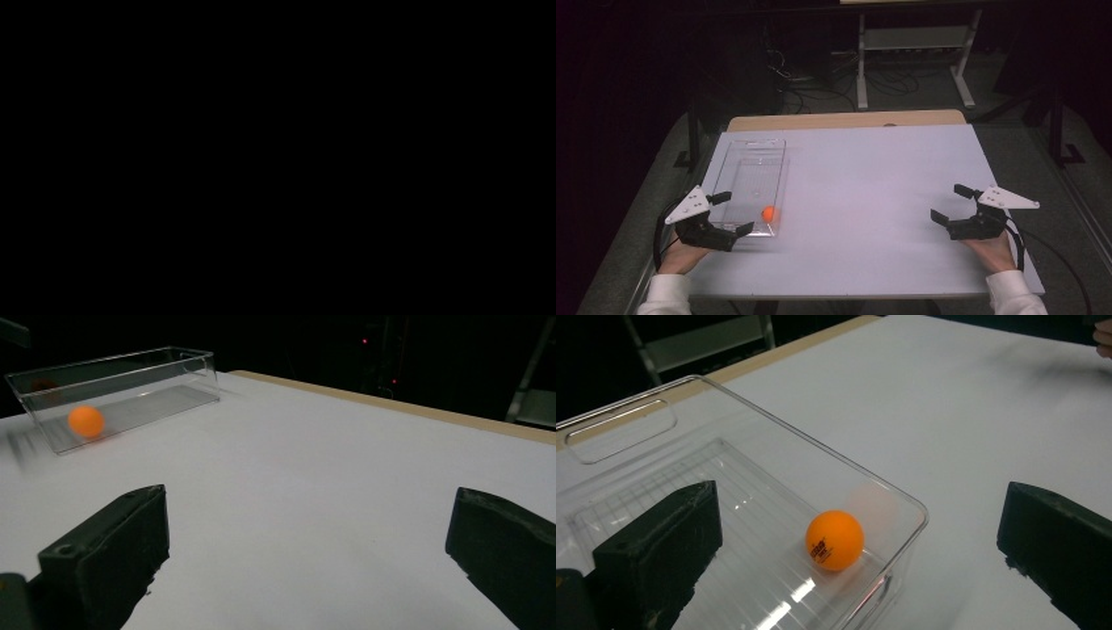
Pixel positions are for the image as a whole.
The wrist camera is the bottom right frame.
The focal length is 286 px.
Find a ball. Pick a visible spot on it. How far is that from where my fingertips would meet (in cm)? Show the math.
Where the fingertips would meet: pixel (858, 491), depth ≈ 11.4 cm
Ball: pixel (835, 538), depth ≈ 18.4 cm
Ahead = object depth - fingertip depth = 18.4 - 11.4 = 7.0 cm
Right of the fingertips ≈ -0.8 cm
Down from the fingertips ≈ 3.5 cm
Total distance = √(ahead² + right² + down²) = √(7.0² + (-0.8)² + 3.5²) = 7.9 cm
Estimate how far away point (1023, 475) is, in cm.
27.7
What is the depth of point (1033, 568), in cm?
7.6
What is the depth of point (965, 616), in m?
0.188
